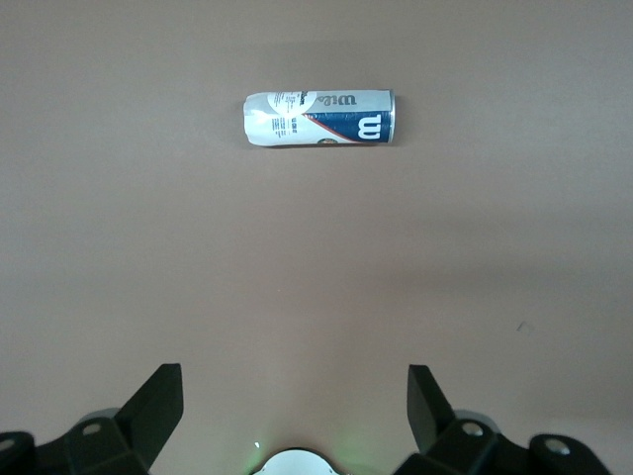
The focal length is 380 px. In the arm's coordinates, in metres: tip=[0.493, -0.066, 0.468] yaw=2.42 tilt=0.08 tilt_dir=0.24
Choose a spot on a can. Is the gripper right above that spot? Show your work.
Can: pixel (298, 118)
Where the gripper would land: (327, 234)
Error right in the picture ≈ -0.036 m
Error up in the picture ≈ 0.174 m
Picture right, in the arm's axes = (cos(yaw), sin(yaw)) = (cos(2.42), sin(2.42)) = (-0.751, 0.661)
Picture up, in the arm's axes = (-sin(yaw), cos(yaw)) = (-0.661, -0.751)
Move = error right · picture right + error up · picture up = -0.036 · (-0.751, 0.661) + 0.174 · (-0.661, -0.751) = (-0.088, -0.154) m
New position = tip + move = (0.493, -0.066) + (-0.088, -0.154) = (0.405, -0.220) m
Length of the move = √((-0.088)² + (-0.154)²) = 0.177 m
Lined up (within 0.02 m)? 0.177 ≥ 0.02, so no
